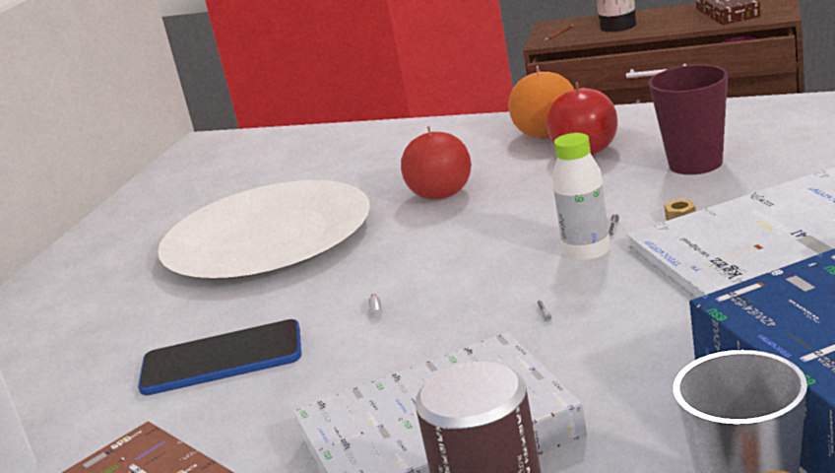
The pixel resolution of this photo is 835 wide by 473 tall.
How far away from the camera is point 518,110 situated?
4.361 feet

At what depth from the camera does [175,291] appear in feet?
3.849

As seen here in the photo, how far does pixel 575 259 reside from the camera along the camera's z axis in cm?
107.5

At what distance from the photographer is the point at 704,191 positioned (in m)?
1.153

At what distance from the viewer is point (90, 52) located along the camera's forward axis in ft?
4.666

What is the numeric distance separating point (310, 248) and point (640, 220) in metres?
0.325

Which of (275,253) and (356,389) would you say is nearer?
(356,389)

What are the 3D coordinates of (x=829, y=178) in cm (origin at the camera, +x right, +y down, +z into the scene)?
(38.4, -5.4, 109.9)

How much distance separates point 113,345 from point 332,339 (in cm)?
21.8

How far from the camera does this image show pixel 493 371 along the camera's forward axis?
0.701 meters

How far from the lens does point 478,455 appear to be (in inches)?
26.40

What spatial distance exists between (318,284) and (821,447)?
54.4cm

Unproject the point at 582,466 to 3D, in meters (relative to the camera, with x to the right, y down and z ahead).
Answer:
(0.112, 0.156, 0.802)

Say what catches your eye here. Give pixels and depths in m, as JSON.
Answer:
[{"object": "phone", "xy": [220, 357], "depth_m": 1.017}, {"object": "cup", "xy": [691, 116], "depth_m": 1.157}]

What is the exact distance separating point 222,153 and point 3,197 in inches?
12.66

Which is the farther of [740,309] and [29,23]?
[29,23]

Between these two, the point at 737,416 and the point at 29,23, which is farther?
the point at 29,23

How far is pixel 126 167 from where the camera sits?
1.486 metres
